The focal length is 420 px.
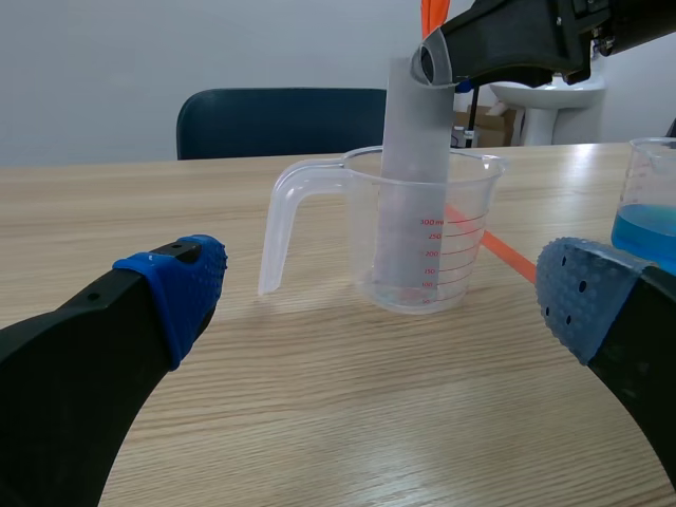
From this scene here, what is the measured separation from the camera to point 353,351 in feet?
0.74

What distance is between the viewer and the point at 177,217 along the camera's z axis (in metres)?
0.39

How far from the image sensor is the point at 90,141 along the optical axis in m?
0.89

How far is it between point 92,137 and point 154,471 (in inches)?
36.62

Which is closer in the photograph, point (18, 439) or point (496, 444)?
point (18, 439)

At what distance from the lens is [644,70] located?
1.91 metres

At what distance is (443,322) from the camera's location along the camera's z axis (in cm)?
25.0

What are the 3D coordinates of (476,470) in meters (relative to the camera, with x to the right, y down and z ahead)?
(0.053, 0.083, 0.163)

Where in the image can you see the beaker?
(465, 243)

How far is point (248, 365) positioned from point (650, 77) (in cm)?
243.2

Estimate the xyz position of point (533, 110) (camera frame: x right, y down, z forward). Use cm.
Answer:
(100.6, -79.0, 215.8)

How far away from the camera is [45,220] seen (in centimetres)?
38.0

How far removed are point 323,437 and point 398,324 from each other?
0.09 metres

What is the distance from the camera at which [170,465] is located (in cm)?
16.2

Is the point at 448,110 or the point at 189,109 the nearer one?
the point at 448,110

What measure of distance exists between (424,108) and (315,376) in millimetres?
159

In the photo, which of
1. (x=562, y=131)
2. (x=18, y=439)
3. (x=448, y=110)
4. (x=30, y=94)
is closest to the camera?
(x=18, y=439)

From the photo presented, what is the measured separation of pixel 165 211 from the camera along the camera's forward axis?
15.95 inches
